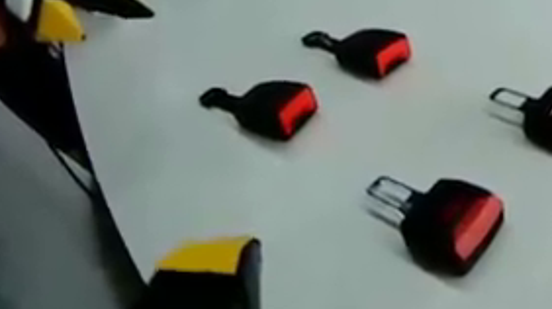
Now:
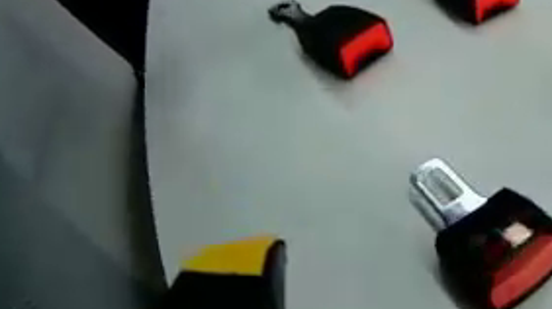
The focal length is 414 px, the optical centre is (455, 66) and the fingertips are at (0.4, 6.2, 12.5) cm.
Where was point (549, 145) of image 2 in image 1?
[462, 149]
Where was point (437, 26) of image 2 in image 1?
[348, 86]
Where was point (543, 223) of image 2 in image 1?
[479, 195]
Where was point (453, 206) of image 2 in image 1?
[405, 202]
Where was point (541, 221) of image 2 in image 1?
[477, 194]
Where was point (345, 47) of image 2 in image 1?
[282, 112]
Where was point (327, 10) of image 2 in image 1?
[254, 89]
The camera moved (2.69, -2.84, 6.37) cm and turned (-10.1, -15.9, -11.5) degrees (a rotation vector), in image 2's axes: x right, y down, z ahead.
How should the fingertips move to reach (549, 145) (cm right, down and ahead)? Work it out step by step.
In image 1: (462, 149)
Lens distortion: small
With the camera's turn undone = (462, 149) rotated by (10.1, 15.9, 11.5) degrees = (569, 88)
Disparity in y = 88 - 145 = -57 px
Pixels from centre = 88 - 66 = 22 px
Depth = (focal length * move down - pixels from centre * move ahead) / disparity = (414 * (-2.84) - 22 * 6.37) / (-57) = (-1175.76 - 140.14) / (-57) = -1315.9 / (-57) = 23.1 cm
Right of the camera: about 5.4 cm
Down from the camera: about 4.6 cm
Offset = (right, down, depth) - fingertips = (5.4, 4.6, 23.1) - (0.4, 6.2, 12.5) = (5.0, -1.6, 10.6) cm
Between the fingers? no
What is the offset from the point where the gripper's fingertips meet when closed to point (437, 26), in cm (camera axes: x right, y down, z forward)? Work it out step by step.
In image 1: (348, 86)
Lens distortion: too large to triangulate
Depth by eye: about 33.4 cm
Right of the camera = (x - centre x) * depth / focal length = (437 - 455) * 33.4 / 414 = -1.5 cm
Down from the camera = (y - centre y) * depth / focal length = (26 - 66) * 33.4 / 414 = -3.2 cm
Offset = (right, down, depth) - fingertips = (-1.5, -3.2, 33.4) - (0.4, 6.2, 12.5) = (-1.9, -9.4, 20.9) cm
Between the fingers? no
